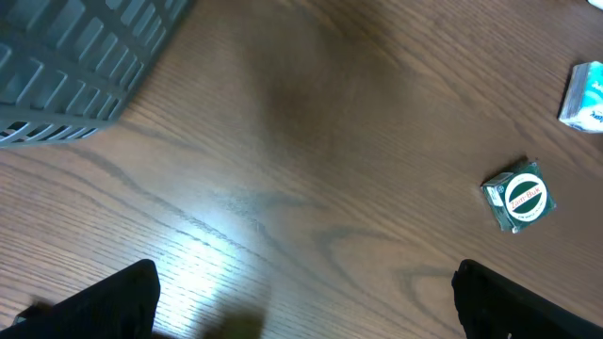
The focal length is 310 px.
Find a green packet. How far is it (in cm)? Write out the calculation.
Position in the image: (515, 191)
Endpoints: (493, 211), (545, 184)
Apparent size = sqrt((545 - 493)^2 + (211 - 184)^2) = 59 px
True size: about 6.7 cm
Distance = focal length * true size / apparent size = 310 * 6.7 / 59 = 35.2 cm
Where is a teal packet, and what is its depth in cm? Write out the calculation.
Position in the image: (580, 116)
Endpoints: (580, 65), (580, 130)
Apparent size = 130 - 65 = 65 px
True size: about 8.0 cm
Distance = focal length * true size / apparent size = 310 * 8.0 / 65 = 38.2 cm
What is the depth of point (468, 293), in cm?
8.5
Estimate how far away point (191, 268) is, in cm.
32.1
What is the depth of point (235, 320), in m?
0.33
